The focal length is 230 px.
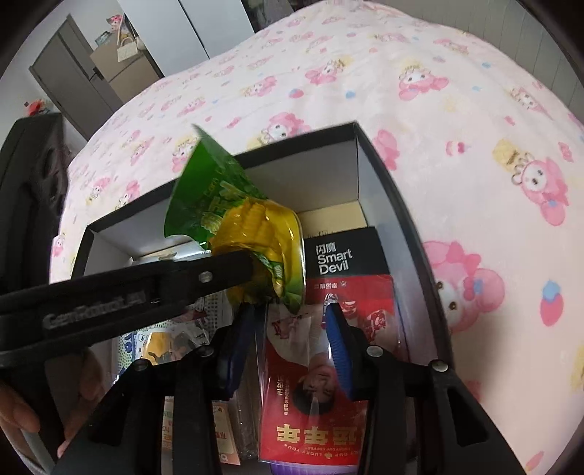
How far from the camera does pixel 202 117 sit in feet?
1.285

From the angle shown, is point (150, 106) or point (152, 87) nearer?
point (150, 106)

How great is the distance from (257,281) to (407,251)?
0.302 ft

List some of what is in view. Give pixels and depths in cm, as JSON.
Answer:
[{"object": "red packet", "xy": [328, 401], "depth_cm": 11.8}, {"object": "black Smart Devil carton", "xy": [339, 256], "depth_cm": 16.2}, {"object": "box", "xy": [402, 204], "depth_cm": 9.7}, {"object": "pink cartoon blanket", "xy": [438, 91], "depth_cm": 18.9}]

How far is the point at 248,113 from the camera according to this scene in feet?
1.120

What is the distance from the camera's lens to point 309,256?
167 millimetres

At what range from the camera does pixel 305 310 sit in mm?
150

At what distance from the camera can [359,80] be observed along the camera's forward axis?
268 mm

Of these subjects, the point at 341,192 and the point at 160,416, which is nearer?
the point at 160,416

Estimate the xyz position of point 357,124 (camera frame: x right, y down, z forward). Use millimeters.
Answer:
(47, -86, 131)

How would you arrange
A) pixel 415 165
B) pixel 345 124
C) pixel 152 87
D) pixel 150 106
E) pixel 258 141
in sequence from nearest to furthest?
pixel 345 124 → pixel 415 165 → pixel 258 141 → pixel 150 106 → pixel 152 87

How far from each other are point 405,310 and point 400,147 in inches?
6.82

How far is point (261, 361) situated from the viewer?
0.142 m

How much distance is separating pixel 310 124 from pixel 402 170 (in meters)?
0.154

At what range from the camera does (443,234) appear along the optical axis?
150 millimetres

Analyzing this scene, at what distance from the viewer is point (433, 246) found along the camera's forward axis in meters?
0.151

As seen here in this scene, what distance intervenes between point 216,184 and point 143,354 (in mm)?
173

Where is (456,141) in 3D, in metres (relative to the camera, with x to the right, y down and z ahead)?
(0.172, -0.111, 0.164)
